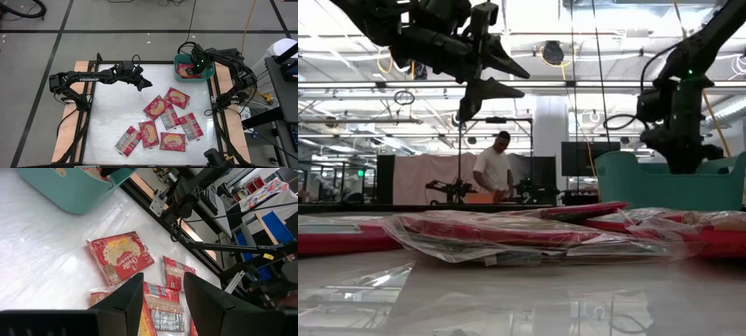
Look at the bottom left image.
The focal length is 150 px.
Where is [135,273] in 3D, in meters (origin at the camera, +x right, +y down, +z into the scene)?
(-0.035, 0.046, 0.352)

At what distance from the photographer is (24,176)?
27.8 centimetres

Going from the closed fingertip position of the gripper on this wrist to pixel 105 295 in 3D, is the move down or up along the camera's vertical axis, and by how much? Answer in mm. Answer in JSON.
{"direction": "down", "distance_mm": 57}

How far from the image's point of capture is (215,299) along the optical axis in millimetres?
65

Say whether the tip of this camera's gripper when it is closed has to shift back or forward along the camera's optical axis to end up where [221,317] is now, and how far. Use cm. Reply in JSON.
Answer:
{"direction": "back", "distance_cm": 5.0}

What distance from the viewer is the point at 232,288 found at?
0.605 meters

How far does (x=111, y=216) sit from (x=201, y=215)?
2.085 feet

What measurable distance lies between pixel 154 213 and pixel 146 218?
0.145 feet

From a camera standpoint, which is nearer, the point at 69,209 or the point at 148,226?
the point at 69,209

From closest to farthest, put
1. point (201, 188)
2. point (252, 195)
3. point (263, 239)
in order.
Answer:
1. point (201, 188)
2. point (263, 239)
3. point (252, 195)

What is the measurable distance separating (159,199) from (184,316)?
44.0 cm

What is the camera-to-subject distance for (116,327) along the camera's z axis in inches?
1.91

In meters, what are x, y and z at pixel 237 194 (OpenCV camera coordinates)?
(2.948, -1.989, 5.034)

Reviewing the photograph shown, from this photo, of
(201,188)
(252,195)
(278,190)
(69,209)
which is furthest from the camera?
(252,195)

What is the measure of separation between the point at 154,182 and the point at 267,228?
7.266 ft

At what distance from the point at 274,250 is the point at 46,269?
666 millimetres

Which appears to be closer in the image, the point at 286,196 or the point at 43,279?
the point at 43,279

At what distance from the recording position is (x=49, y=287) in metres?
0.235

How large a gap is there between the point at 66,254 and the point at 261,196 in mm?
5036

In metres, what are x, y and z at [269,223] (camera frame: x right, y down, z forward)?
(2.173, -0.548, 2.709)

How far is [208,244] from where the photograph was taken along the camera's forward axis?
581mm

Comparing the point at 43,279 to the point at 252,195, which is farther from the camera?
the point at 252,195

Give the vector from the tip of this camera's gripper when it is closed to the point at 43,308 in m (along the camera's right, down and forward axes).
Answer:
(-0.165, 0.060, 0.107)

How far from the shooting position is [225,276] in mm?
650

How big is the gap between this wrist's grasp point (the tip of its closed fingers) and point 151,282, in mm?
280

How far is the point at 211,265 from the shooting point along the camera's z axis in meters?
0.646

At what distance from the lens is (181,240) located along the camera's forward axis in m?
0.578
